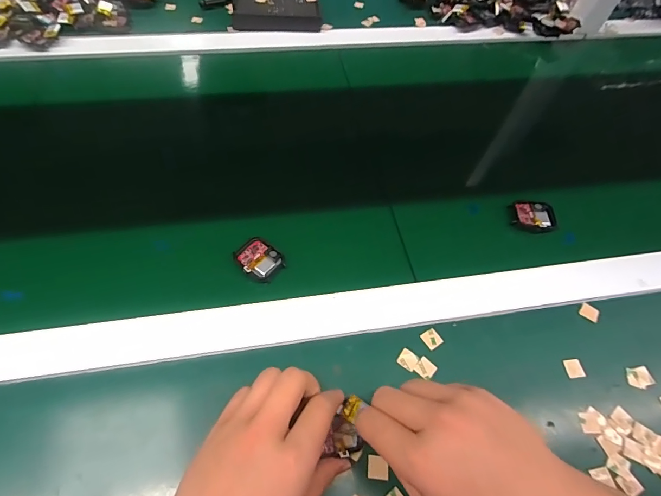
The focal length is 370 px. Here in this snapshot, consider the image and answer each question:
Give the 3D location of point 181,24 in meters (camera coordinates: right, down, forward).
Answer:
(-0.231, -0.343, 0.563)

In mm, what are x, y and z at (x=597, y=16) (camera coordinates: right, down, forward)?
(431, -377, 641)

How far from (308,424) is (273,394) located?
29 mm

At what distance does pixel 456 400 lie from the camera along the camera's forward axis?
0.23m

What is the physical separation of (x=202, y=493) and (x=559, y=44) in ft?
2.68

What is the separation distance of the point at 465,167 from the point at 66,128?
2.834 ft

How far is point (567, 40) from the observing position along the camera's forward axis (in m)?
0.67

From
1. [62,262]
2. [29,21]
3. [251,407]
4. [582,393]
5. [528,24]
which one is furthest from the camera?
[528,24]

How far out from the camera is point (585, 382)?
34.4 cm

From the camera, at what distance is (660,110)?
43.96 inches

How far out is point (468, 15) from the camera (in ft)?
2.10

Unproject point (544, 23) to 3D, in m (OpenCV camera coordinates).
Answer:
(0.351, -0.372, 0.646)

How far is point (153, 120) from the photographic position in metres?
0.63

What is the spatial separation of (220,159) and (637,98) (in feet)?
3.82

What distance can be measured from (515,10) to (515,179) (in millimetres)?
346

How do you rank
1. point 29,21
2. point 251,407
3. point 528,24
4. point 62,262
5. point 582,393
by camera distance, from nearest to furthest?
point 251,407 → point 582,393 → point 62,262 → point 29,21 → point 528,24

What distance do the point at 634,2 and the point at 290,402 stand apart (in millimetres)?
940

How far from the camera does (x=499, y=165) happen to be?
90.3cm

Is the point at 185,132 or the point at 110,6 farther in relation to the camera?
the point at 185,132

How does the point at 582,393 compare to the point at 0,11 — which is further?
the point at 0,11

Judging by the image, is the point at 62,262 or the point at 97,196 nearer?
the point at 62,262

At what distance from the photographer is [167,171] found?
2.163 feet

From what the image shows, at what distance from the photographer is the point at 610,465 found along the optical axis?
0.31m
